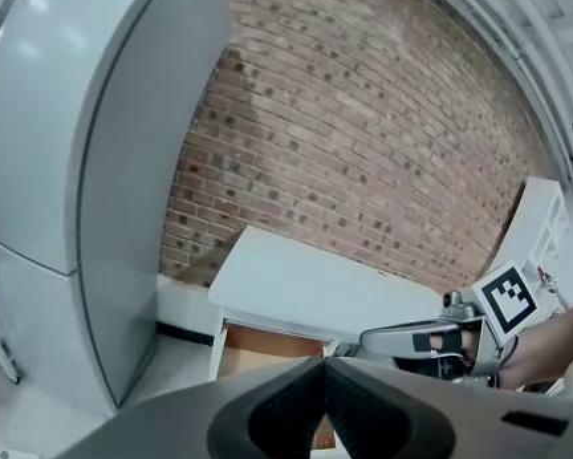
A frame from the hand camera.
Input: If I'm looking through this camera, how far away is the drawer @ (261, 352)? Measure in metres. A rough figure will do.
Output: The z-distance from the camera to the drawer @ (261, 352) is 0.54 metres.
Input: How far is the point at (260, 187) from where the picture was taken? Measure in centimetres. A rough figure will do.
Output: The camera is separated from the point at (260, 187) by 93 centimetres.
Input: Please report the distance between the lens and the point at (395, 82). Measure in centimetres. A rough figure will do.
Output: From the viewpoint of this photo, the point at (395, 82) is 83 centimetres away.
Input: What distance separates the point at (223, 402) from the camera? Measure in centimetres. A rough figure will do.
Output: Seen from the camera, the point at (223, 402) lies at a depth of 5 centimetres.
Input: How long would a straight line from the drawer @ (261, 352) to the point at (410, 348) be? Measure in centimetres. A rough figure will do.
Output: A string stretched from the drawer @ (261, 352) to the point at (410, 348) would measure 50 centimetres.
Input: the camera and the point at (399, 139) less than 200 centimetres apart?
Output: yes
